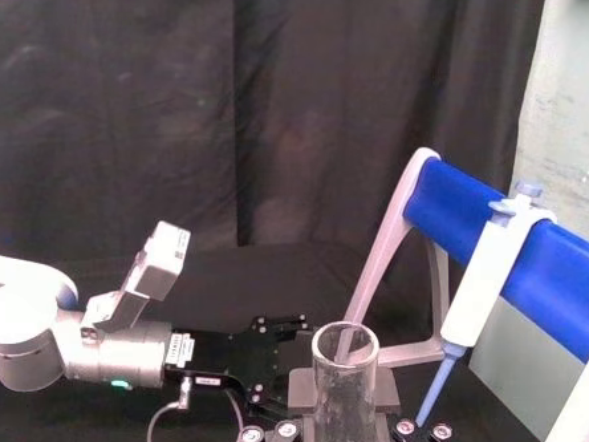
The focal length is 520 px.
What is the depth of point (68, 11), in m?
0.686
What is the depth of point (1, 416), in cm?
52.0
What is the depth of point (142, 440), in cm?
50.9
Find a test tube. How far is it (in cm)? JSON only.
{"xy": [345, 374], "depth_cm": 13.0}
